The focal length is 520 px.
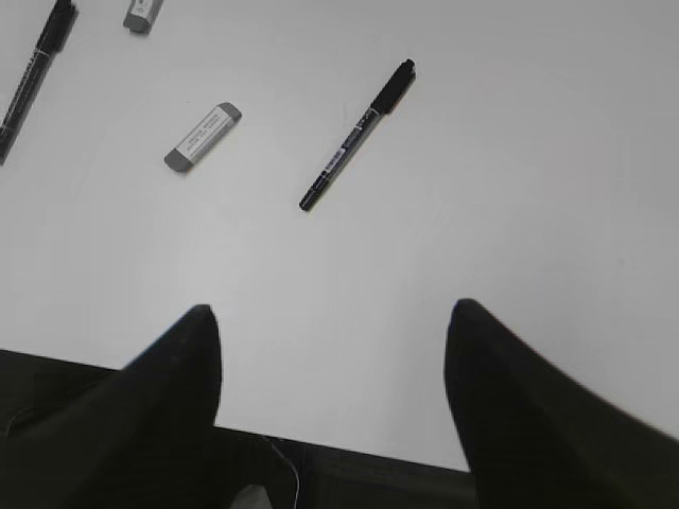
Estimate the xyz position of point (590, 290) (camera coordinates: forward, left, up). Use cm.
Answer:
(36.7, -17.4, -3.8)

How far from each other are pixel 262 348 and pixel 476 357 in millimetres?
277

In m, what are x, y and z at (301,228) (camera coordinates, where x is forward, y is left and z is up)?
(0.375, 0.029, 0.005)

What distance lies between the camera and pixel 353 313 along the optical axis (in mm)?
364

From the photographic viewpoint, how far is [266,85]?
0.395 m

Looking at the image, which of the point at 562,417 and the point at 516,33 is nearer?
the point at 562,417

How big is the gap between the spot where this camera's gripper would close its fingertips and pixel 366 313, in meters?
0.245

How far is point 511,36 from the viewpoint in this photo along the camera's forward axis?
40.1 cm

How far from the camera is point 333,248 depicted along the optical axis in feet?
1.221

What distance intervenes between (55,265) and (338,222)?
0.202 m

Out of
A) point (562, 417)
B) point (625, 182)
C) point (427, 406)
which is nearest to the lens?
point (562, 417)

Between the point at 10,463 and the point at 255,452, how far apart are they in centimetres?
86.4

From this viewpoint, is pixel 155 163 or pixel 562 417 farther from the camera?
pixel 155 163

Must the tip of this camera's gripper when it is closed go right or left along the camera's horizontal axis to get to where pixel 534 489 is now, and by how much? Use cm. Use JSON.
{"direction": "right", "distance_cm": 2.9}

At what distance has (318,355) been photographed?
358mm

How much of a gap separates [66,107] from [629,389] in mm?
448

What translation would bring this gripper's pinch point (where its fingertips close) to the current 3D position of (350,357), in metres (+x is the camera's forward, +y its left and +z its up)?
(0.237, -0.007, -0.059)

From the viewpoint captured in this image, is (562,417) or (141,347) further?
(141,347)

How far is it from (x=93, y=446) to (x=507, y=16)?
16.55 inches

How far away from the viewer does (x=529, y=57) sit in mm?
398

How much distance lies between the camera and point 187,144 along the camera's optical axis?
1.232 feet

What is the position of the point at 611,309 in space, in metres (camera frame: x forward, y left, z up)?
(0.365, -0.187, -0.051)

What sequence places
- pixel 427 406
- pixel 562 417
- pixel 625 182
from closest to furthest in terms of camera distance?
pixel 562 417
pixel 427 406
pixel 625 182

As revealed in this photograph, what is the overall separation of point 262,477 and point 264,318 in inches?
23.56

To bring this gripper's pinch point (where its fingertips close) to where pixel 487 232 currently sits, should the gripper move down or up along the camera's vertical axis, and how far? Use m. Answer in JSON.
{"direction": "up", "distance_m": 0.027}

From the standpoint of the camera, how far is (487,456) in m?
0.097

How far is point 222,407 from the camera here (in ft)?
1.155
